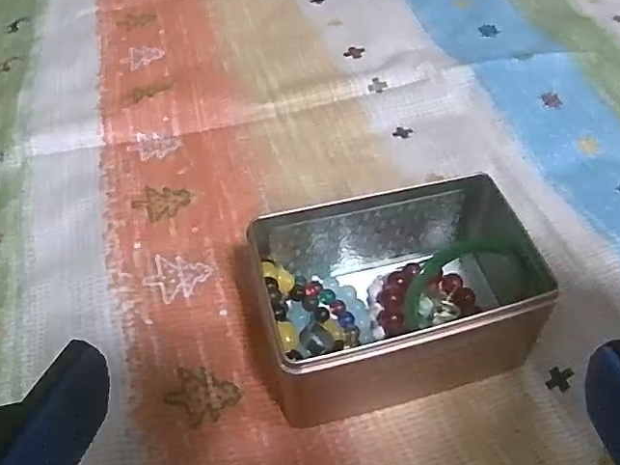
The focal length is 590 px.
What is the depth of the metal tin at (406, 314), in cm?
31.7
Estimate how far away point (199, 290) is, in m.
0.34
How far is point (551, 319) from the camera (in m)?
0.33
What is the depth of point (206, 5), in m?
0.59
